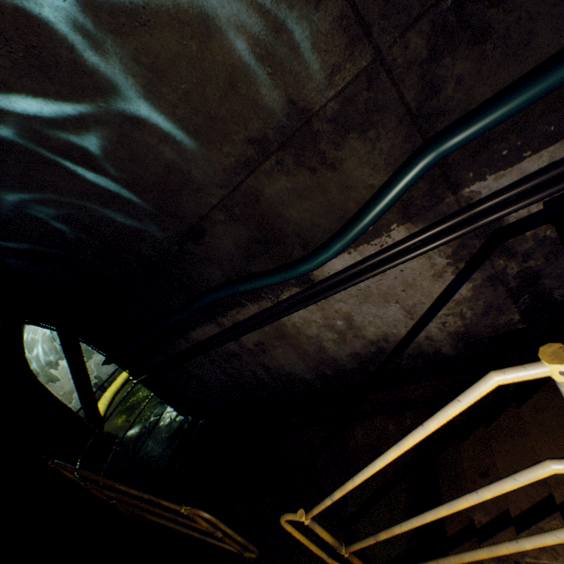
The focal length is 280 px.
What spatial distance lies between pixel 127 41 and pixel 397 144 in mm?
1600

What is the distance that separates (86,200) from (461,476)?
3697mm

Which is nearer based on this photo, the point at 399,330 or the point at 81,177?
the point at 81,177

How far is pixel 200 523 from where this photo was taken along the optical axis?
292 centimetres

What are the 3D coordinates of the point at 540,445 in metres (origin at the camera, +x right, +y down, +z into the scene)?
(1.51, 0.95, 1.64)

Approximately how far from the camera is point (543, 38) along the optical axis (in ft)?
4.49

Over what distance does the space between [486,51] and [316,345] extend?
2.54 meters

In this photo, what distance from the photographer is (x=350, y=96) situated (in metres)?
1.67

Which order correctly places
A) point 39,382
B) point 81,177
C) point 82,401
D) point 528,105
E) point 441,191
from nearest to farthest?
point 528,105 → point 441,191 → point 81,177 → point 39,382 → point 82,401

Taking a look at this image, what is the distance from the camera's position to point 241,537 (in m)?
2.86

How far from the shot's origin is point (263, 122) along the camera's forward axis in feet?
5.97

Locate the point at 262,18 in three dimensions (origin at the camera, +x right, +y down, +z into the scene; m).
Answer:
(-0.10, -1.33, 1.43)

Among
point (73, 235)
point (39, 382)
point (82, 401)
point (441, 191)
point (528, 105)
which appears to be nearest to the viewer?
point (528, 105)

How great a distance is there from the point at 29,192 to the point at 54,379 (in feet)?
37.9

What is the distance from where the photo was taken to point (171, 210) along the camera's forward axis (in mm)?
2395

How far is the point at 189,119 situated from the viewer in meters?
1.82

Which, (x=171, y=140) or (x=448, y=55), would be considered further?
(x=171, y=140)

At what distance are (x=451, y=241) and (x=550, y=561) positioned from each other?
70.3 inches

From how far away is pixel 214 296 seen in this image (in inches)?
112

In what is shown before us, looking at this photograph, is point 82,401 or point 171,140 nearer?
point 171,140

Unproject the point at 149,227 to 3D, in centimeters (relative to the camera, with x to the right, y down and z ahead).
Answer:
(-120, -49, 256)

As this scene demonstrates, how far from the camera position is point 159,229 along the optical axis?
2566mm

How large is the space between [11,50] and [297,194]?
169 centimetres
